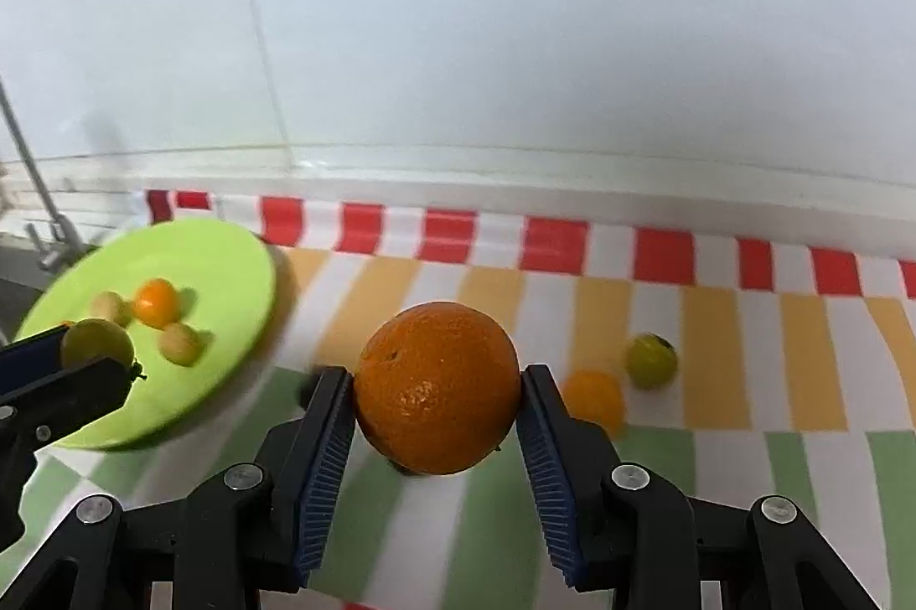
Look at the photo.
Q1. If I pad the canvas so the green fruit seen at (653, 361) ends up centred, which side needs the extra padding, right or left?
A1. Right.

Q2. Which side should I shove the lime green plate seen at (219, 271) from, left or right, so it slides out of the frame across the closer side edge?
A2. Right.

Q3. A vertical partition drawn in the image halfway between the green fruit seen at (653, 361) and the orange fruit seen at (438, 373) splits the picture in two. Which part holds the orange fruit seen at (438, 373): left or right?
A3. Left.

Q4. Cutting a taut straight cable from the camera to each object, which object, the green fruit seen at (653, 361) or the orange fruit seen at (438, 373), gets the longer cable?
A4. The green fruit.

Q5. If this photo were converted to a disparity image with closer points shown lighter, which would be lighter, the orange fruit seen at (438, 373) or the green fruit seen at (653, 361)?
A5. The orange fruit.

